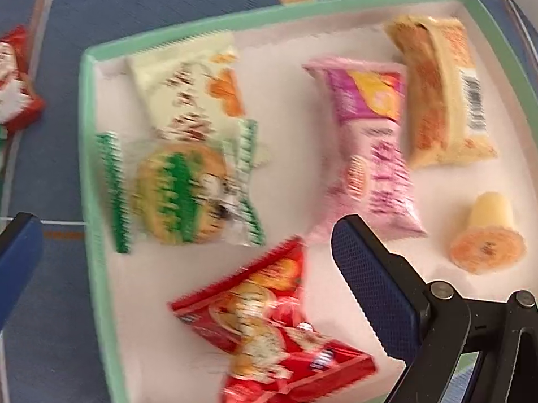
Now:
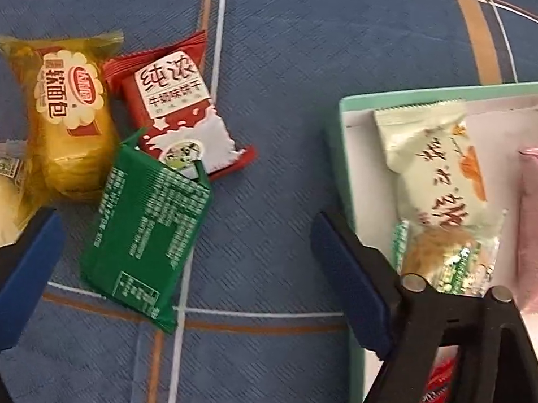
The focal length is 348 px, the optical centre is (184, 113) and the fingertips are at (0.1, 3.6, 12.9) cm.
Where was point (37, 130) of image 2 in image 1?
out of view
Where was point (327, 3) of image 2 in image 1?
out of view
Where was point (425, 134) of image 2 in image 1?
[179, 65]
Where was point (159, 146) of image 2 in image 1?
out of view
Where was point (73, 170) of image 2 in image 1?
out of view
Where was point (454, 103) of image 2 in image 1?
[217, 35]
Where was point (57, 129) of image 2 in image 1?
out of view
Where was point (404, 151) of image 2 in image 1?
[150, 83]
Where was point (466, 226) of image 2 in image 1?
[211, 142]
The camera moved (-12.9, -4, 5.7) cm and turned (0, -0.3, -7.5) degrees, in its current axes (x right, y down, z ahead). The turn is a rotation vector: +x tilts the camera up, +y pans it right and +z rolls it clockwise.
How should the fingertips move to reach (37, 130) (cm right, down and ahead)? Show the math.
Match in image 1: out of view, so can't triangulate
Depth: about 14.8 cm
Right of the camera: about -6.7 cm
Down from the camera: about 0.8 cm
From the fingertips = (right, down, depth) - fingertips = (-6.7, 0.8, 14.8) - (0.1, 3.6, 12.9) = (-6.8, -2.8, 1.9) cm
Is that point where the fingertips would close? no
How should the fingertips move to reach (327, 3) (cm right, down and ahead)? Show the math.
Match in image 1: out of view, so can't triangulate
Depth: about 21.7 cm
Right of the camera: about 9.9 cm
Down from the camera: about -7.6 cm
From the fingertips = (right, down, depth) - fingertips = (9.9, -7.6, 21.7) - (0.1, 3.6, 12.9) = (9.8, -11.2, 8.8) cm
Is that point where the fingertips would close? no
